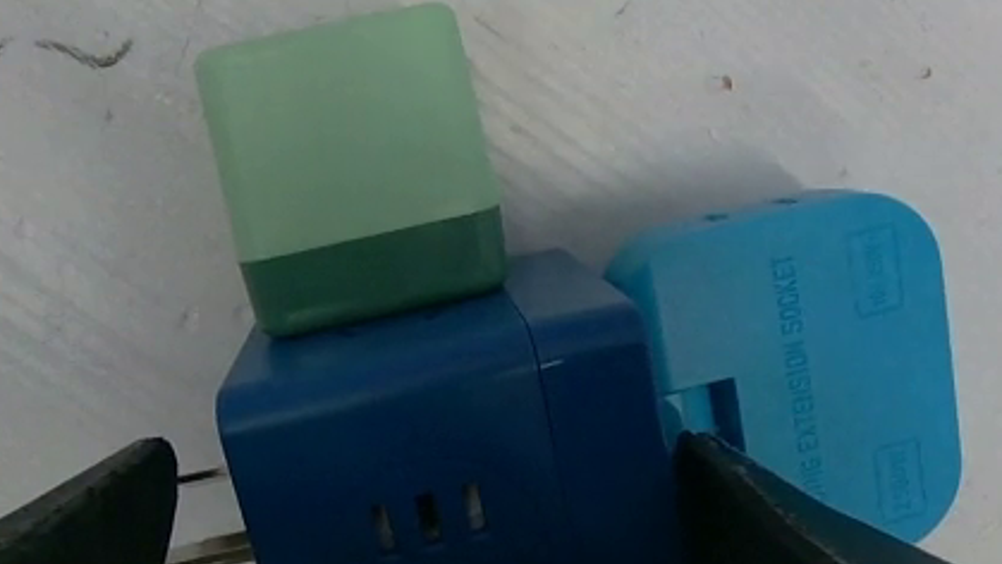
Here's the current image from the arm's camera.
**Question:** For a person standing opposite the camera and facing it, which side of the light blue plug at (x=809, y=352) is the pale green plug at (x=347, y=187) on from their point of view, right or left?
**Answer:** right

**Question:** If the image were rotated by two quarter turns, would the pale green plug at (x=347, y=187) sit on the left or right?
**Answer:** right

